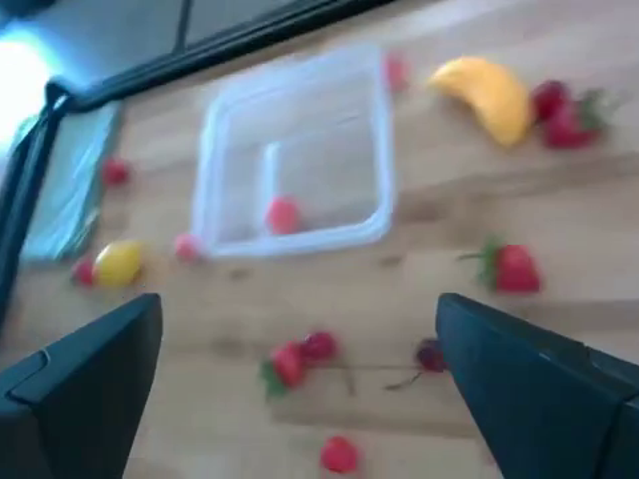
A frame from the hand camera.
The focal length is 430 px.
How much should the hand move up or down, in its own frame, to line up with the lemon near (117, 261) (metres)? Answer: You'd move 0.128 m down.
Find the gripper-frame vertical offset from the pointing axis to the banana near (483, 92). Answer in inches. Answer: The gripper should go 1.8 in up.
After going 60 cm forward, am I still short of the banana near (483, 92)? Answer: no
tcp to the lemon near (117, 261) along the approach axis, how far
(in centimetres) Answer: Approx. 32.7 cm.
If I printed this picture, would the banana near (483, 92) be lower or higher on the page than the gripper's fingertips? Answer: The banana near (483, 92) is higher in the picture.
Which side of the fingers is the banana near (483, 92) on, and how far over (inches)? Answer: Around 5.9 in to the right.
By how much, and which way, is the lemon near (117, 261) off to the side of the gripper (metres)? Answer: Something like 0.176 m to the left.
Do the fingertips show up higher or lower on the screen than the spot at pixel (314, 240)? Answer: The fingertips are lower in the picture.
